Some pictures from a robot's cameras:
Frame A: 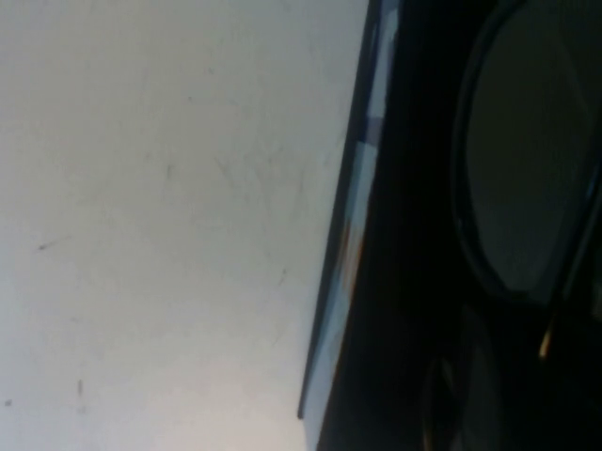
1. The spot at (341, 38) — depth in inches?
around 6.6 in
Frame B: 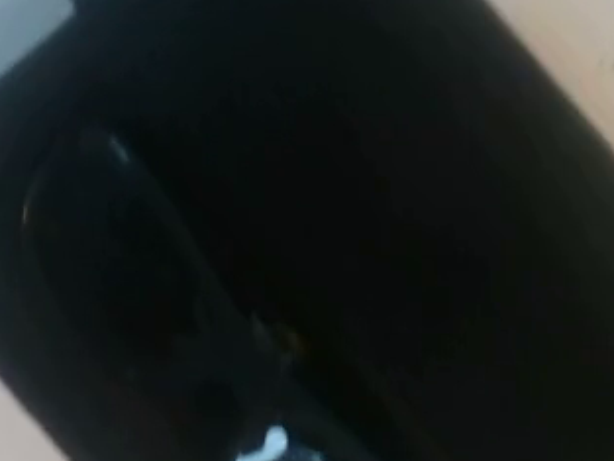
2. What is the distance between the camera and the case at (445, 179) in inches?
around 9.3 in
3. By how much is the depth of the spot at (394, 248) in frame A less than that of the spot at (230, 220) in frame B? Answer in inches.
4.2 in
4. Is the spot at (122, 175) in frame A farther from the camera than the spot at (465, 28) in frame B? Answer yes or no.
no
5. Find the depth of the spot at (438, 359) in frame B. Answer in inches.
around 9.6 in
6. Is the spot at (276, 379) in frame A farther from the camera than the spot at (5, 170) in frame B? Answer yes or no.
no
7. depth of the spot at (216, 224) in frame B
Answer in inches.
around 9.9 in
